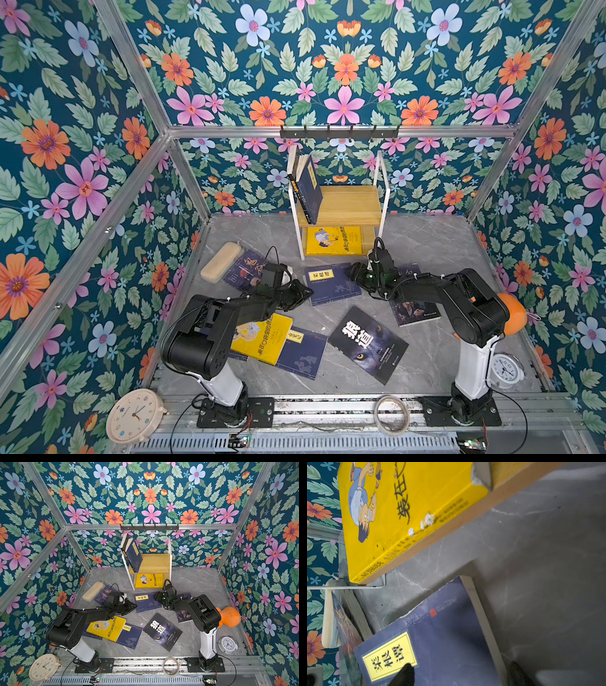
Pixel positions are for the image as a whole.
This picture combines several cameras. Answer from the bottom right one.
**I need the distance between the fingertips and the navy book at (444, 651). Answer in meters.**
Approx. 0.027 meters.

